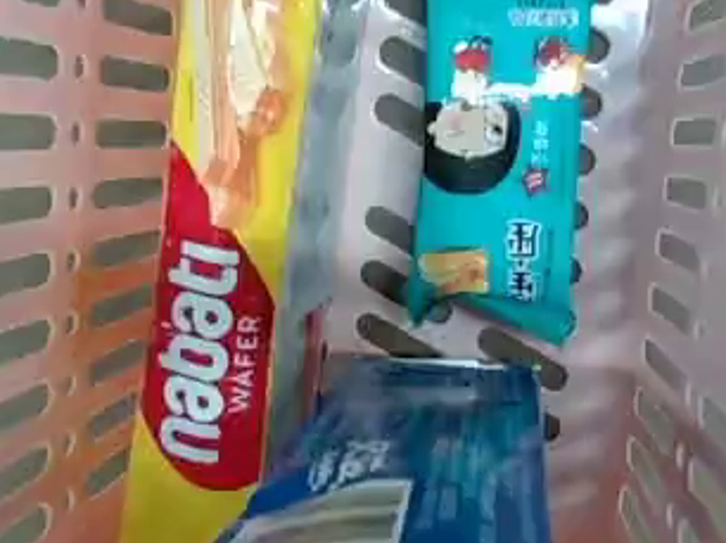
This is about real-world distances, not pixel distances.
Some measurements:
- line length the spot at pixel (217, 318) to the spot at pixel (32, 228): 5.1 cm
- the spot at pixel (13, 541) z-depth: 23.3 cm
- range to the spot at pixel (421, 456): 18.0 cm
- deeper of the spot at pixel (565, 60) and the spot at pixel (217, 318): the spot at pixel (565, 60)
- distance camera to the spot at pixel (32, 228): 22.9 cm
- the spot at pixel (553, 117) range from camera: 26.0 cm
